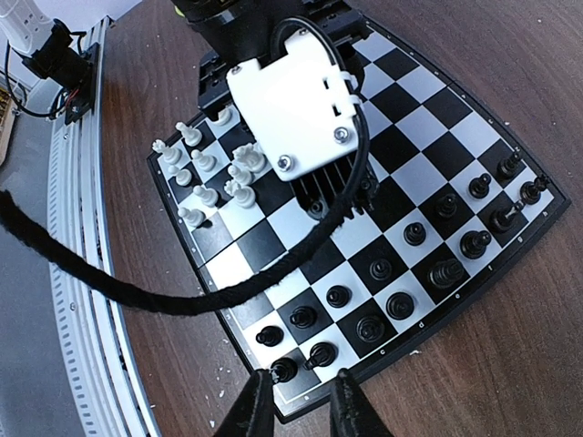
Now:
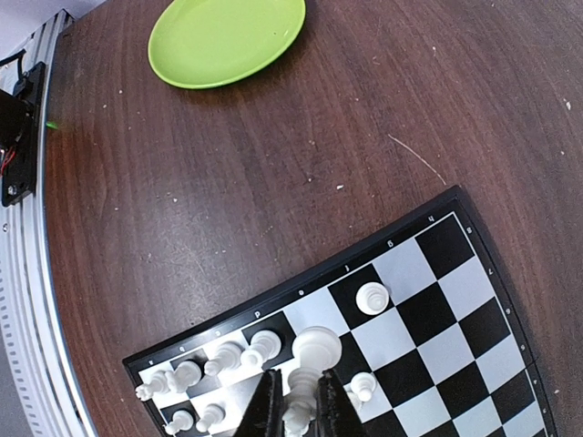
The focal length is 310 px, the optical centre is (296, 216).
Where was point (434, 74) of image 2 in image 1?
out of view
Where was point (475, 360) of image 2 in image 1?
[395, 82]
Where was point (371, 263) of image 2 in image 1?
hidden
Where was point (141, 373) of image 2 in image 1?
[159, 159]
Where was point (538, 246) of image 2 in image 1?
[434, 32]
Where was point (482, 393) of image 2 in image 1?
[413, 103]
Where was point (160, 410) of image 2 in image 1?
[169, 182]
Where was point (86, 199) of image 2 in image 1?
[134, 91]
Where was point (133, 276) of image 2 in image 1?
[163, 114]
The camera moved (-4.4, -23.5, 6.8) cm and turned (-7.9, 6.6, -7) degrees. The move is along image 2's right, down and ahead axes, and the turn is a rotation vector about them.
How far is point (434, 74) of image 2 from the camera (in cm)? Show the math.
In image 1: out of view, so can't triangulate
Depth ≈ 21.8 cm
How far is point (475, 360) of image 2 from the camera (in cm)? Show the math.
In image 1: (395, 82)
Lens distortion: too large to triangulate
Depth ≈ 16.6 cm
